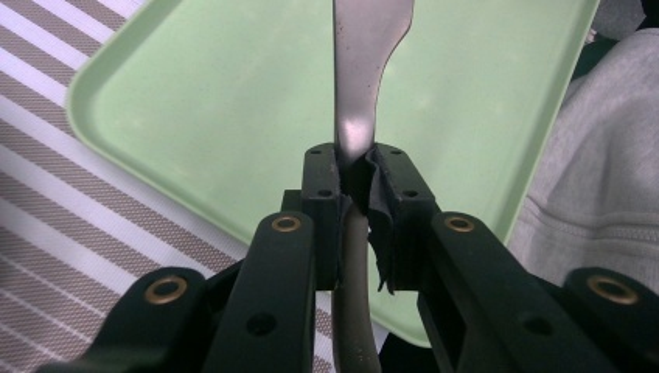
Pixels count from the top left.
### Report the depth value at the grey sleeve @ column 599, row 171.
Around 275 millimetres.

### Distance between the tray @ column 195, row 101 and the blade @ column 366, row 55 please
Around 142 millimetres.

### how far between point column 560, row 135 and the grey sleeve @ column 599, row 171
Around 44 millimetres.

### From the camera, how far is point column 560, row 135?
Around 276 millimetres.

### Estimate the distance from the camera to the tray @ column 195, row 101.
Around 204 millimetres.

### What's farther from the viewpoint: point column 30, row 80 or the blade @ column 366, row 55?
Point column 30, row 80.

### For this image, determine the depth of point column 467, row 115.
Around 240 millimetres.

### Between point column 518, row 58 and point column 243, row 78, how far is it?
Around 213 millimetres.

